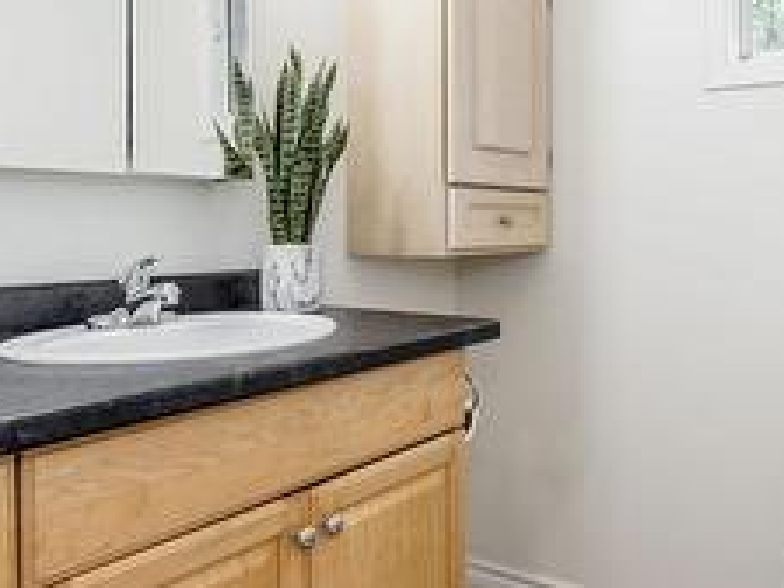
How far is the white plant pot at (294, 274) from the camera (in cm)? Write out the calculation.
Opposite edges: (290, 243), (290, 312)
Real span ≈ 13.5 cm
Span in pixels = 312 - 243 = 69 px
Focal length ≈ 820 px
Distance from the camera = focal length × real span / span in pixels = 820 × 13.5 / 69 = 160.4 cm
